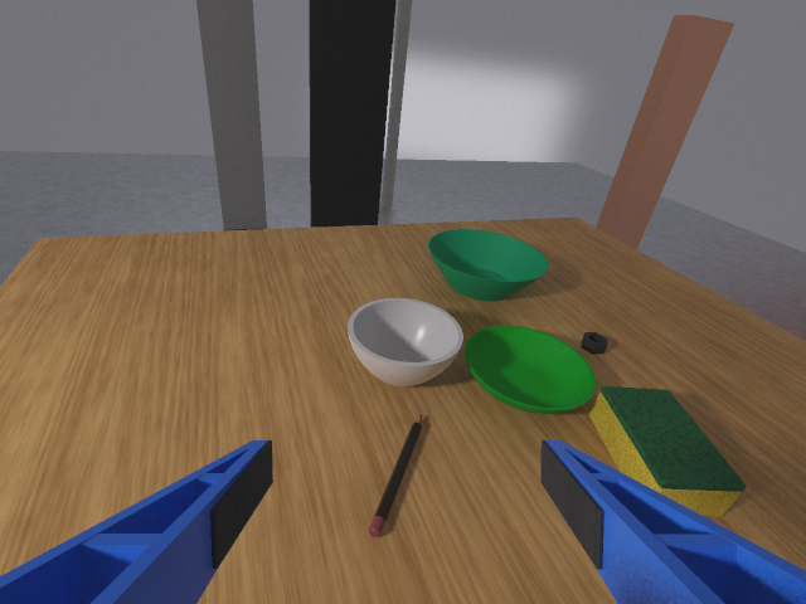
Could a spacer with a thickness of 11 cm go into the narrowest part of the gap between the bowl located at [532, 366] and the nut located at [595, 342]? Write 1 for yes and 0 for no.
0
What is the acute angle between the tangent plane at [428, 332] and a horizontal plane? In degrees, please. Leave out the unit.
60
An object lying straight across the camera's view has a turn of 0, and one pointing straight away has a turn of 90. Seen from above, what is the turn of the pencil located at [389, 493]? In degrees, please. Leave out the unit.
72
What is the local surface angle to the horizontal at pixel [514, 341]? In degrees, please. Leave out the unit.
47
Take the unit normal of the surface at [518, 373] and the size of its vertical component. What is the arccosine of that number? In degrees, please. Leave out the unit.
0
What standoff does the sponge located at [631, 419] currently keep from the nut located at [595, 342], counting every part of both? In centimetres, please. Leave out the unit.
10
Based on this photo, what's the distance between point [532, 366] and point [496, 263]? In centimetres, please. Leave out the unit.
23
